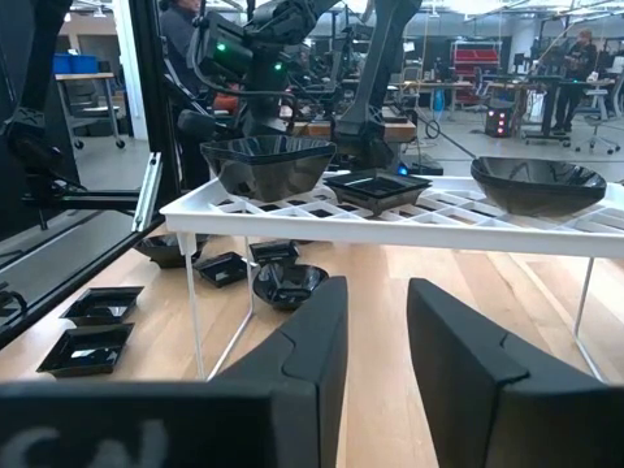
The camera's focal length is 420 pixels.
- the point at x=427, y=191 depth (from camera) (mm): 345
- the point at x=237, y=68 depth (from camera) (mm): 540
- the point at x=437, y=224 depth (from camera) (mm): 277
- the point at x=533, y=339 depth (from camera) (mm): 387
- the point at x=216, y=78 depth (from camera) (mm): 552
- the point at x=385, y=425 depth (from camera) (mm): 302
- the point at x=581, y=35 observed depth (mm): 3579
